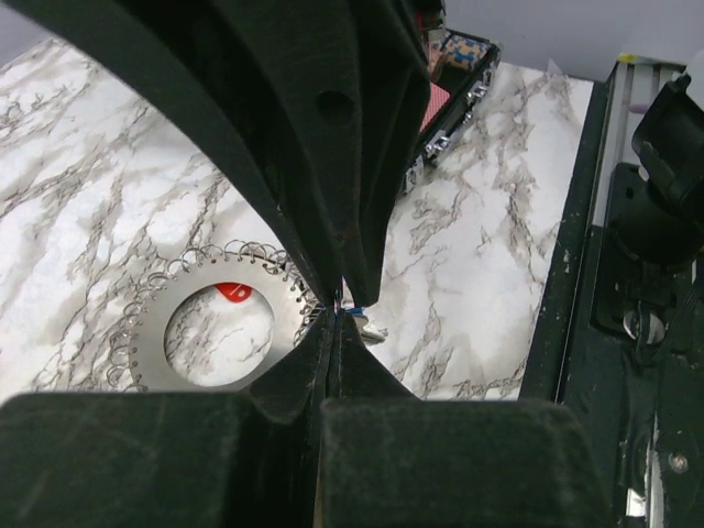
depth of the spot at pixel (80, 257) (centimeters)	38.2
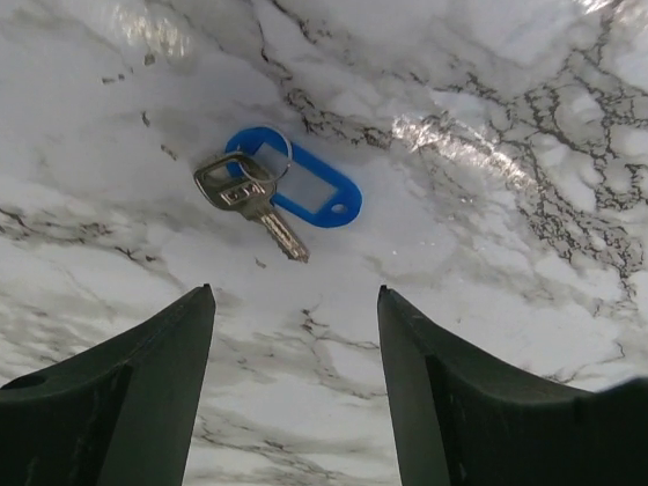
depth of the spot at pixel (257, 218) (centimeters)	15.6
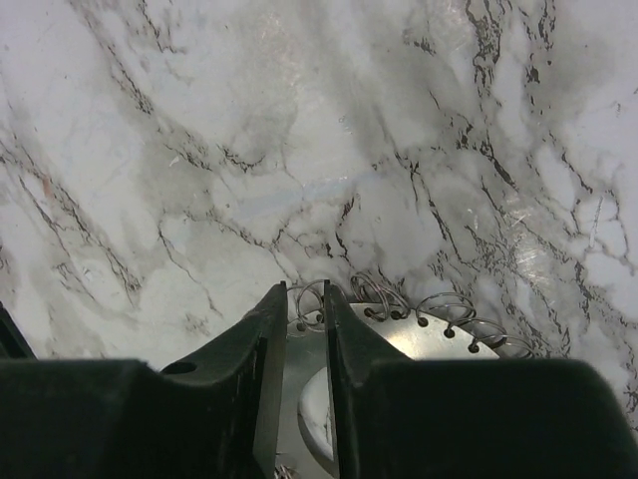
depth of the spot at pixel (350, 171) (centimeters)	15.3
